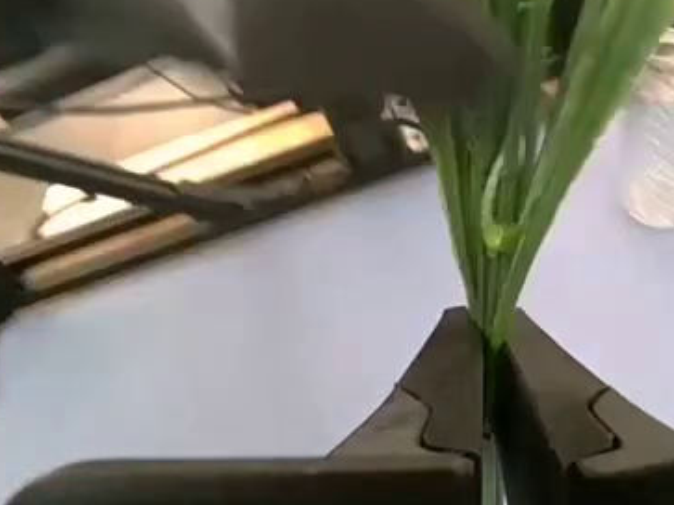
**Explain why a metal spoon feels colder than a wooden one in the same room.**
Metal conducts heat away from your hand faster than wood does, so it feels colder even at the same temperature.

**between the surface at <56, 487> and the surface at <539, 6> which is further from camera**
the surface at <539, 6>

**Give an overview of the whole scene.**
A dark gripper holds a bunch of green stems upright above a pale, smooth surface. Blurry tan and brown objects with dark bars fill the upper left, and a clear or whitish object sits at the right edge. A dark, blurred shape also covers part of the top of the view.

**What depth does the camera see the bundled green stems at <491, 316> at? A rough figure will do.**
4 inches

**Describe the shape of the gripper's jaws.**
They are wedge-shaped, narrowing toward the tips where they meet.

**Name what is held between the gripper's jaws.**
A bunch of green stems

